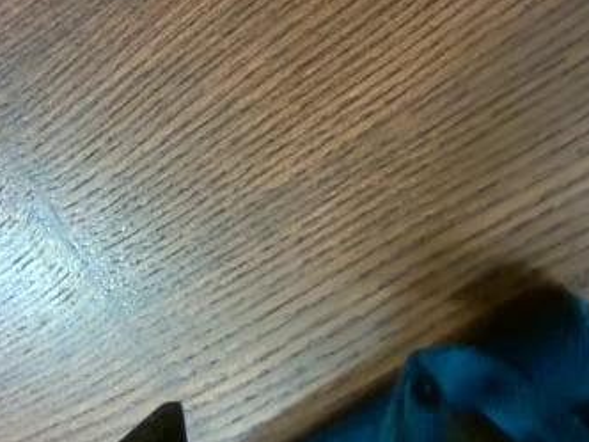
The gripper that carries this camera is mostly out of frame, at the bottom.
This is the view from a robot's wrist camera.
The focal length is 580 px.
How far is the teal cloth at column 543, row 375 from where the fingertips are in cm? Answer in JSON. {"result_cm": 4.8}
